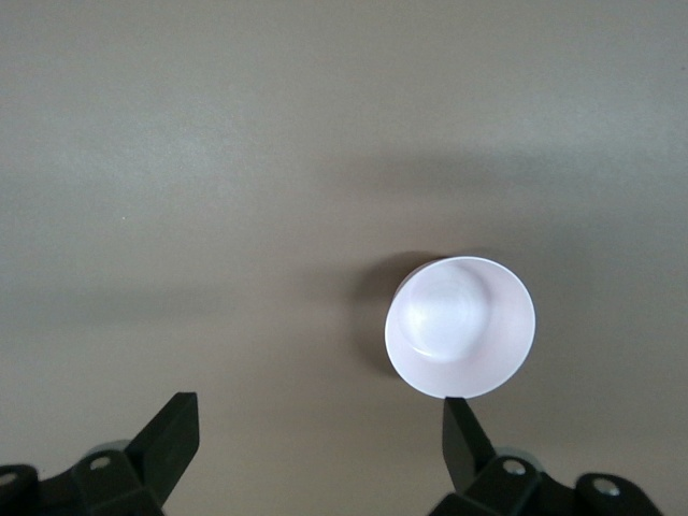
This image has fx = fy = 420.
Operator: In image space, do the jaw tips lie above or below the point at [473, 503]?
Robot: above
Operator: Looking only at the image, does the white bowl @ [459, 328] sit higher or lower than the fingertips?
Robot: higher
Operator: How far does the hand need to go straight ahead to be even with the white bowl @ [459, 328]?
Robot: about 8.3 inches
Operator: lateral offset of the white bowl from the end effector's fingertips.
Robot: right by 4.4 inches
